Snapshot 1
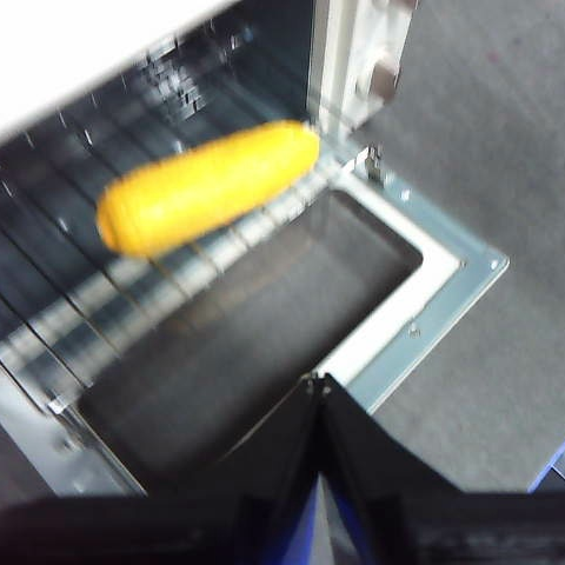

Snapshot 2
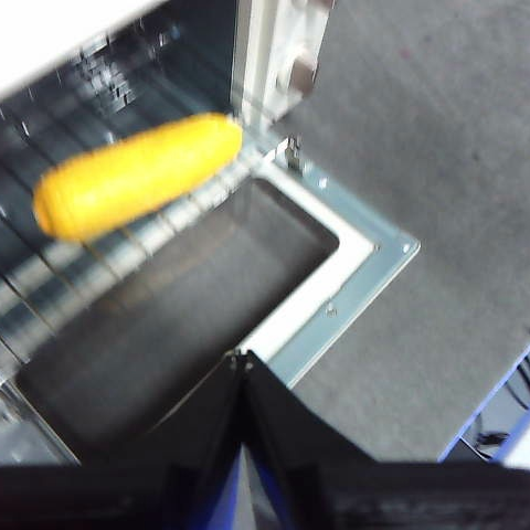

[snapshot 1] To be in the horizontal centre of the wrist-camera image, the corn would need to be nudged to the right.
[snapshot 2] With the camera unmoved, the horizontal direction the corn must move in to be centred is right.
